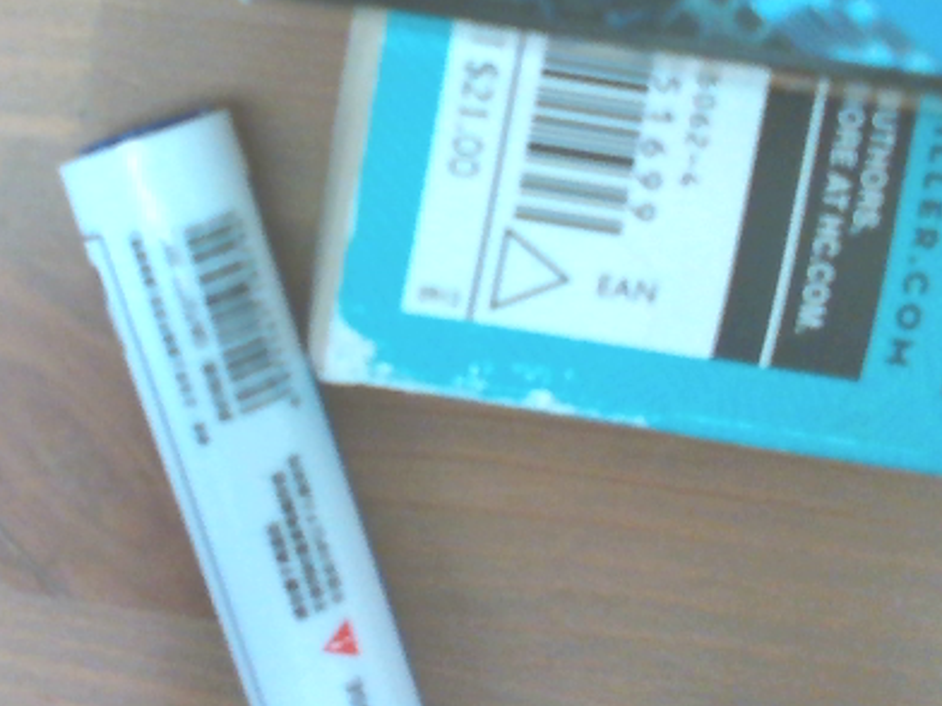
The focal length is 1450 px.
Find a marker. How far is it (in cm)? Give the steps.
Pixel: (258, 493)
Opposite edges: (183, 516), (343, 464)
Size in the image = √((343 - 183)² + (516 - 464)²) = 168 px
Real size ≈ 1.6 cm
Depth = focal length × real size / size in the image = 1450 × 1.6 / 168 = 13.8 cm
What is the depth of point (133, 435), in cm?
14.8
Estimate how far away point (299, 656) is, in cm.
13.4
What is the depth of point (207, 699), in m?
0.151
